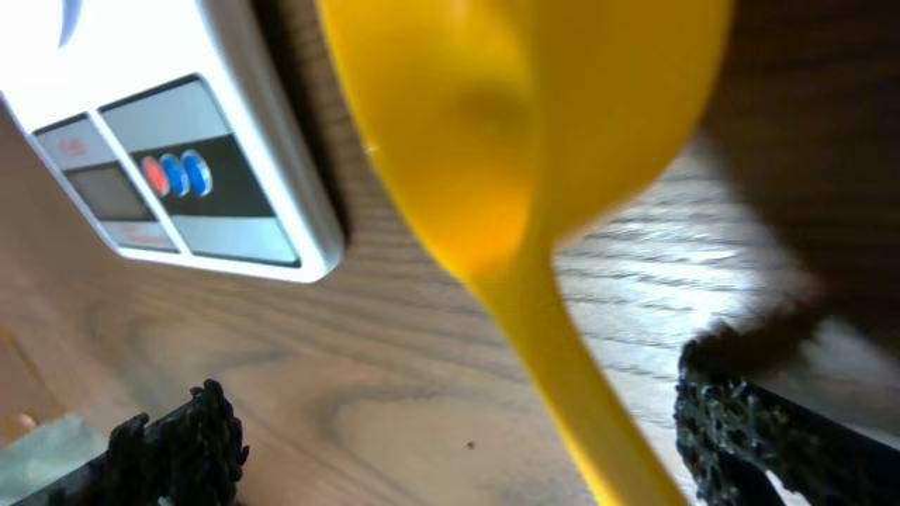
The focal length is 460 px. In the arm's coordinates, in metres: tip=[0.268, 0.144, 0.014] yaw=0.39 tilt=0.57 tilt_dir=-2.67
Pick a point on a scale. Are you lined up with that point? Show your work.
Scale: pixel (148, 104)
Going straight down, the gripper lands at: (510, 339)
Offset right in the image ≈ -0.100 m
Offset up in the image ≈ 0.053 m
Image right, in the arm's axes = (cos(yaw), sin(yaw)) = (cos(0.39), sin(0.39)) = (0.925, 0.380)
Image up, in the arm's axes = (-sin(yaw), cos(yaw)) = (-0.380, 0.925)
Move = offset right · image right + offset up · image up = -0.100 · (0.925, 0.380) + 0.053 · (-0.380, 0.925) = (-0.113, 0.011) m
Goal = tip + move = (0.268, 0.144) + (-0.113, 0.011) = (0.155, 0.155) m
Distance to move = √((-0.113)² + 0.011²) = 0.114 m
Lined up (within 0.02 m)? 0.114 ≥ 0.02, so no
